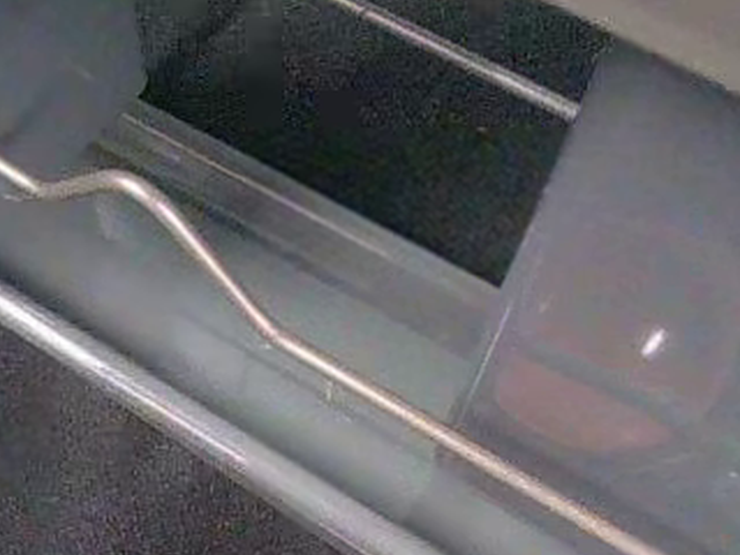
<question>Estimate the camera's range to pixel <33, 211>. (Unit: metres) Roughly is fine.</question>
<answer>0.22 metres</answer>
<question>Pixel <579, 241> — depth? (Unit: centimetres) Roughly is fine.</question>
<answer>10 centimetres</answer>
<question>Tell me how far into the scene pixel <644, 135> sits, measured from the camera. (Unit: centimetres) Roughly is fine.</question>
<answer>8 centimetres</answer>
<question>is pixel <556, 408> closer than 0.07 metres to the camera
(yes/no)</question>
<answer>no</answer>
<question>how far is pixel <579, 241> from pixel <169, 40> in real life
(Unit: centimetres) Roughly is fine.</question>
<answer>19 centimetres</answer>
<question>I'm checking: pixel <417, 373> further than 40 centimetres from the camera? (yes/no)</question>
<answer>no</answer>
